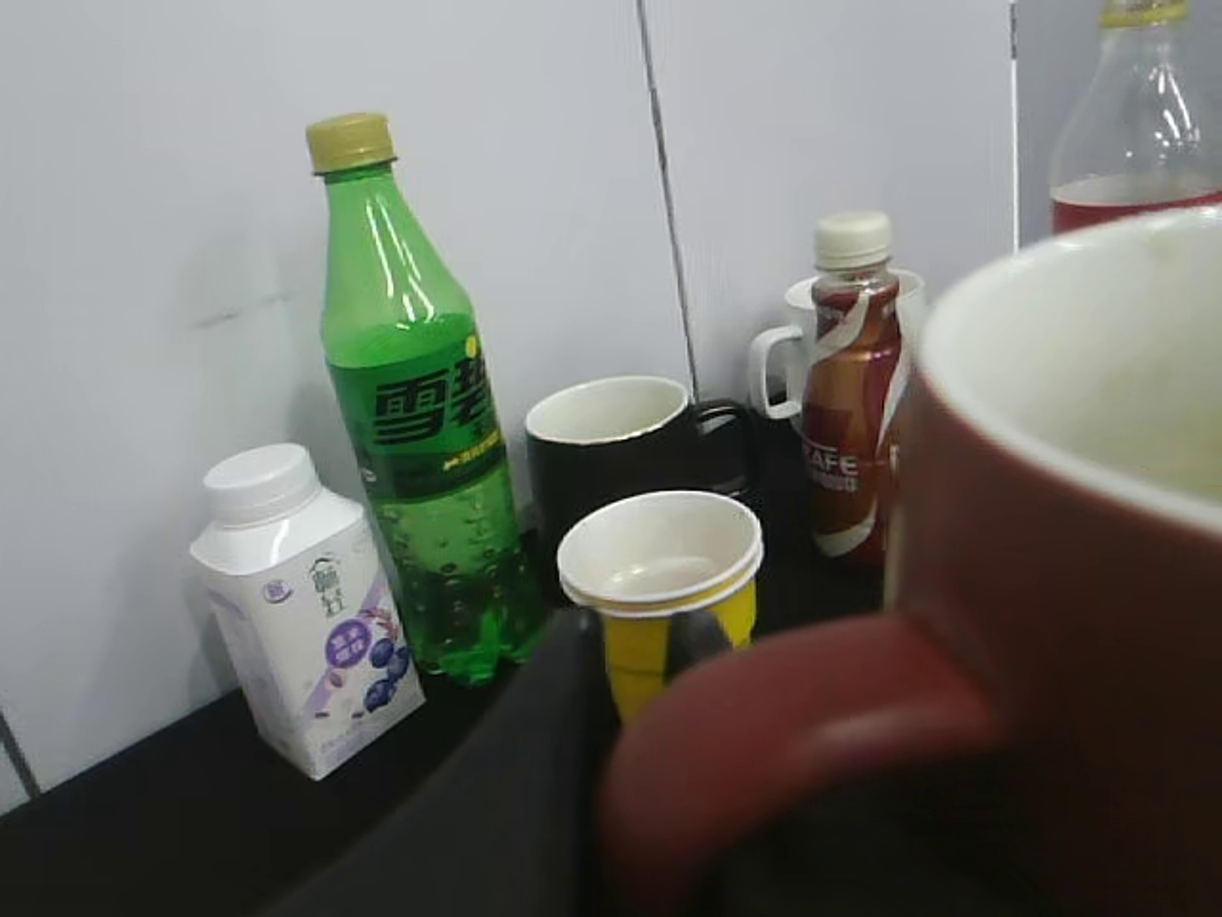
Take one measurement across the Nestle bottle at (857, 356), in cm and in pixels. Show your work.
Physical size: about 15.8 cm
Endpoints: (842, 558), (869, 213)
Size in the image = sqrt((869 - 842)^2 + (558 - 213)^2) = 346 px
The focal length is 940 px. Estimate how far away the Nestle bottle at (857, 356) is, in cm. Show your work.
Depth = focal length * physical size / size in the image = 940 * 15.8 / 346 = 42.9 cm
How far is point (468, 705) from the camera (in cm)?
39.5
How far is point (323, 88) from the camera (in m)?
0.418
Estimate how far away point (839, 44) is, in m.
0.647
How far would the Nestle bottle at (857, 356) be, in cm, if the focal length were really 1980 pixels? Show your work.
Depth = focal length * physical size / size in the image = 1980 * 15.8 / 346 = 90.4 cm
